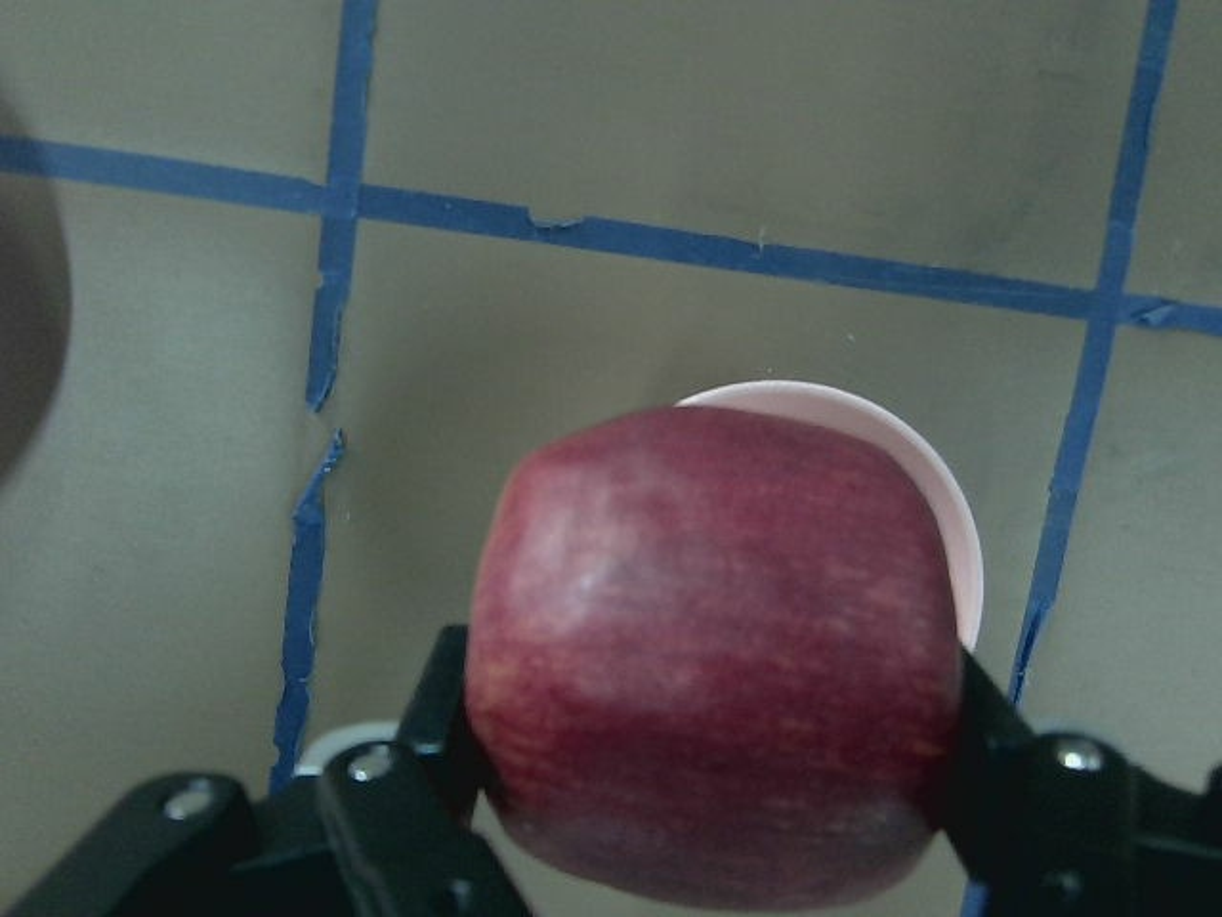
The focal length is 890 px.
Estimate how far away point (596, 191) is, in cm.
26.7
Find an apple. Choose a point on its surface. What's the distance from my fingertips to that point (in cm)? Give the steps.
Where the fingertips would meet: at (690, 672), depth ≈ 15.9 cm
Apple: at (715, 648), depth ≈ 11.7 cm
Ahead = object depth − fingertip depth = 11.7 − 15.9 = -4.2 cm
Right of the fingertips ≈ 0.0 cm
Down from the fingertips ≈ -1.3 cm
Distance = √(ahead² + right² + down²) = √((-4.2)² + 0.0² + (-1.3)²) = 4.4 cm
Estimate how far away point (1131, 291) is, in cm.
29.1
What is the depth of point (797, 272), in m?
0.277
